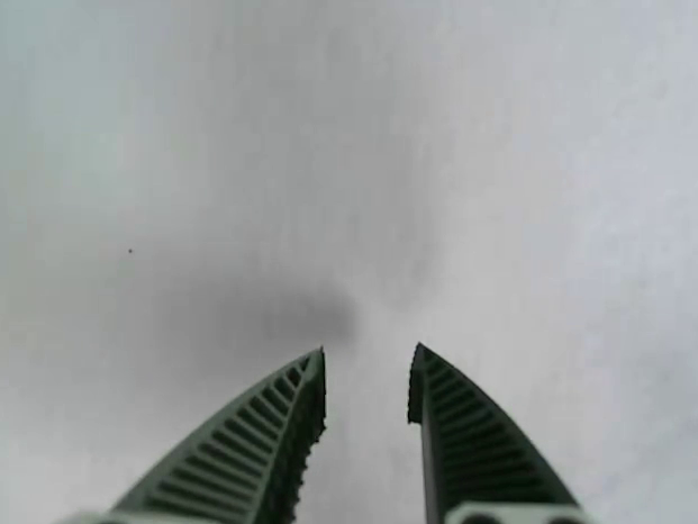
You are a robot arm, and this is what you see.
Depth of point (586, 504) from the viewer? In metres, please. Just the number. -> 0.143
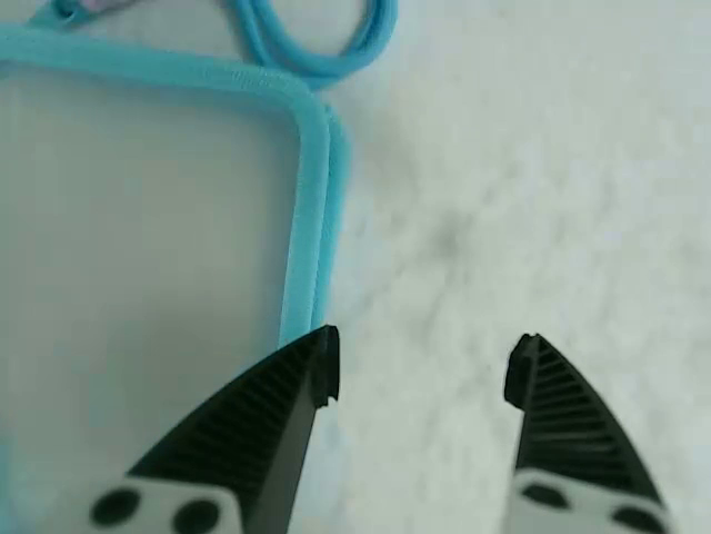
Depth of point (363, 178) from the viewer? In metres, please. Just the number. -> 0.182
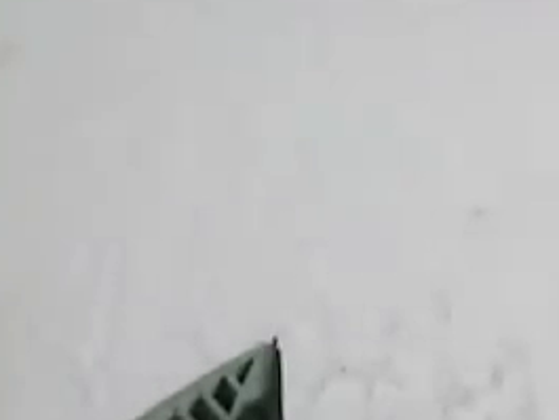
Depth of point (545, 47) from the viewer? In metres, please. Just the number. -> 0.503
